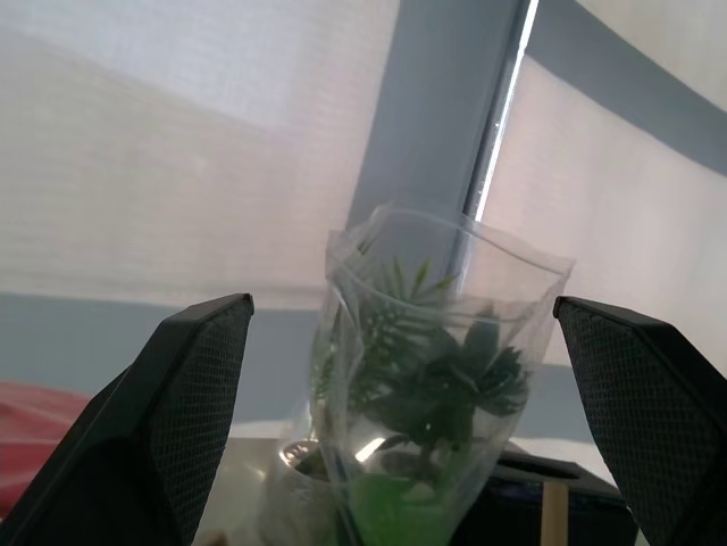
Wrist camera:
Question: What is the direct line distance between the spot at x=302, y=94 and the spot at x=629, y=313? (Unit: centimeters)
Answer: I'd say 69.1 centimeters.

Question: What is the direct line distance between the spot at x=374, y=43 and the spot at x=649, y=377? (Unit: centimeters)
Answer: I'd say 76.5 centimeters.

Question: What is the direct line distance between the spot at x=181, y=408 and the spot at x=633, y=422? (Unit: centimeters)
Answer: I'd say 7.5 centimeters.

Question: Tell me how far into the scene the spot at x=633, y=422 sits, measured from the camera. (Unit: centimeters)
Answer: 7.6 centimeters.

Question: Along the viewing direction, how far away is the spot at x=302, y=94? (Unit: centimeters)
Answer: 69.6 centimeters.

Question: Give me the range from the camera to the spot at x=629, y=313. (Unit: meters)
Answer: Roughly 0.084 meters from the viewpoint.

